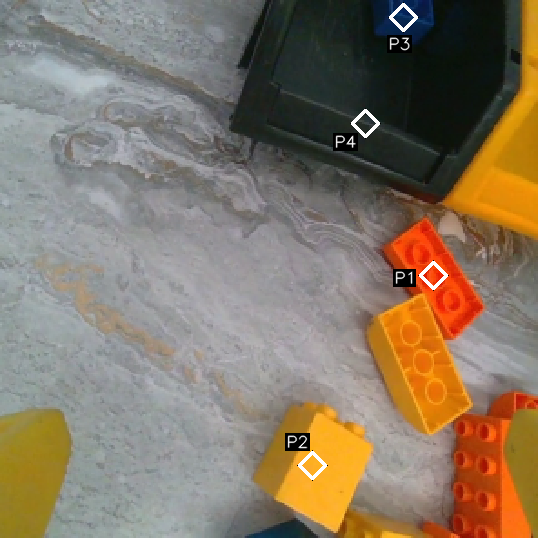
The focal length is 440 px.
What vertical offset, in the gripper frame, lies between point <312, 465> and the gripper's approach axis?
7.9 cm down.
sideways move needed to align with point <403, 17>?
6.9 cm to the right.
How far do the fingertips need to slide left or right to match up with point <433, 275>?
8.4 cm to the right.
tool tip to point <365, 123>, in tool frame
3.8 cm to the right, 4.4 cm up, 15.2 cm forward.
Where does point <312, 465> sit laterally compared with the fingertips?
1.1 cm to the right.
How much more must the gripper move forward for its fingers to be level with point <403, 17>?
~23.4 cm.
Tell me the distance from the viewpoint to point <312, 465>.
~18.1 cm.
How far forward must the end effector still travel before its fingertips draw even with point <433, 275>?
~15.8 cm.
